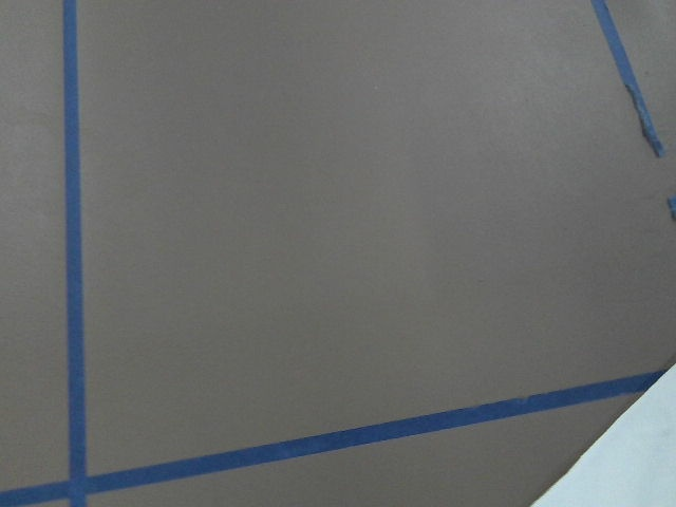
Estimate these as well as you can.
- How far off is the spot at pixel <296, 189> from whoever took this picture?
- The spot at pixel <296, 189> has a depth from the camera of 33.5 cm.
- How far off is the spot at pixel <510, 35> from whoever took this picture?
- The spot at pixel <510, 35> has a depth from the camera of 36.9 cm.
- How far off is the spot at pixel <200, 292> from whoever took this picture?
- The spot at pixel <200, 292> has a depth from the camera of 31.5 cm.
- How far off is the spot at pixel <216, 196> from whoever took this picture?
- The spot at pixel <216, 196> has a depth from the camera of 33.3 cm.
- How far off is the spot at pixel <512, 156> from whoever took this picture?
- The spot at pixel <512, 156> has a depth from the camera of 34.3 cm.
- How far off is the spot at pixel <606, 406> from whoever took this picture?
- The spot at pixel <606, 406> has a depth from the camera of 29.9 cm.
